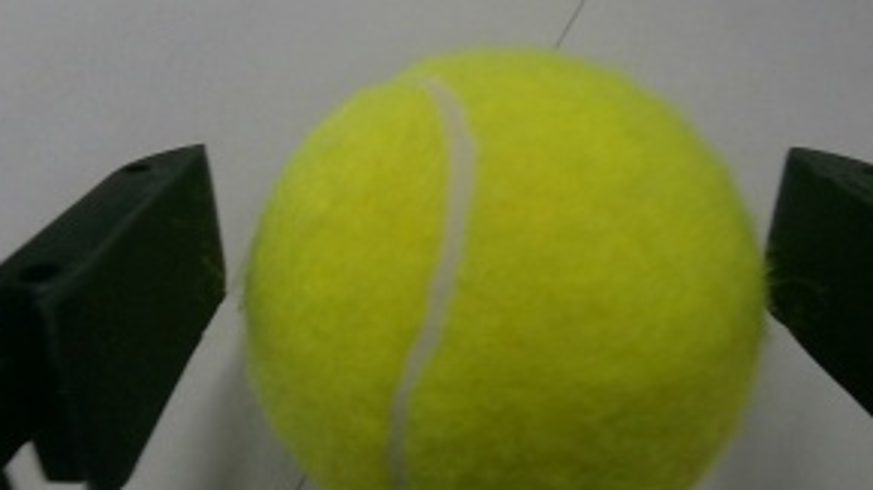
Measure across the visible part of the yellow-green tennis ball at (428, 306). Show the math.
Real size ≈ 5.7 cm
Edges: (248, 306), (763, 306)
Size in pixels = 763 - 248 = 515 px
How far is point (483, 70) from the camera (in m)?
0.07
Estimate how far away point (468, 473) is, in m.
0.06
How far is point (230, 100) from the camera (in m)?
0.13
